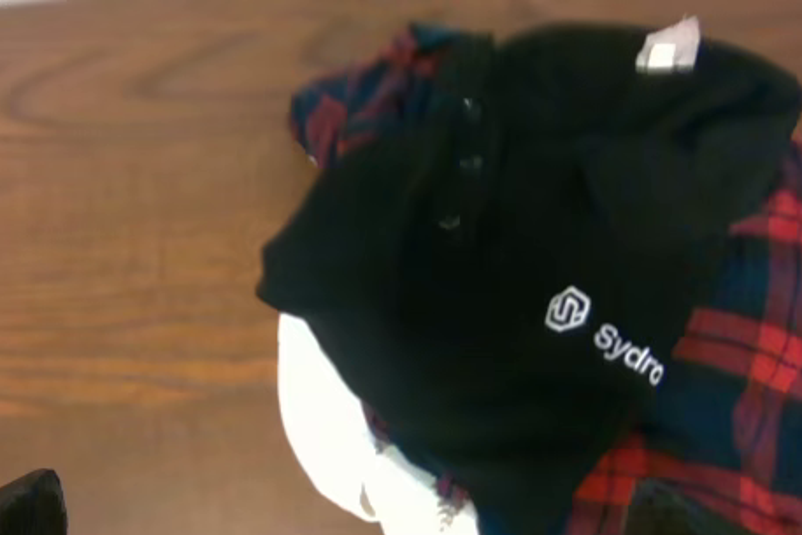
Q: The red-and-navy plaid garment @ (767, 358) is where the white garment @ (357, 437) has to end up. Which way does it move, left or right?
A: right
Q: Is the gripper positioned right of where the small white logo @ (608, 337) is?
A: no
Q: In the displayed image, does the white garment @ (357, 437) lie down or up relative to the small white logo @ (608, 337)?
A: down
